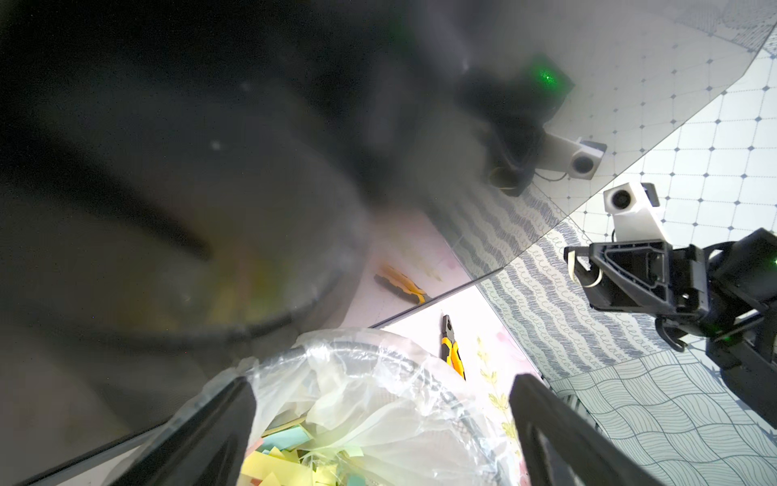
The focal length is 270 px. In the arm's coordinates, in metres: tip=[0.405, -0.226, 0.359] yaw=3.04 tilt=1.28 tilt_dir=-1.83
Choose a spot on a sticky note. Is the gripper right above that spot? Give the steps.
Sticky note: at (260, 464)
Where the gripper would land: (268, 467)
Gap right in the image ≈ -0.007 m
Gap up in the image ≈ 0.002 m
Image right, in the arm's axes = (cos(yaw), sin(yaw)) = (cos(3.04), sin(3.04)) = (-0.995, 0.101)
Image up, in the arm's axes = (-sin(yaw), cos(yaw)) = (-0.101, -0.995)
Move = gap right × image right + gap up × image up = -0.007 × (-0.995, 0.101) + 0.002 × (-0.101, -0.995) = (0.007, -0.003) m
New position = tip + move = (0.405, -0.226) + (0.007, -0.003) = (0.412, -0.229) m
Length of the move = √(0.007² + (-0.003)²) = 0.008 m
Lined up (within 0.02 m)? 0.008 < 0.02, so yes
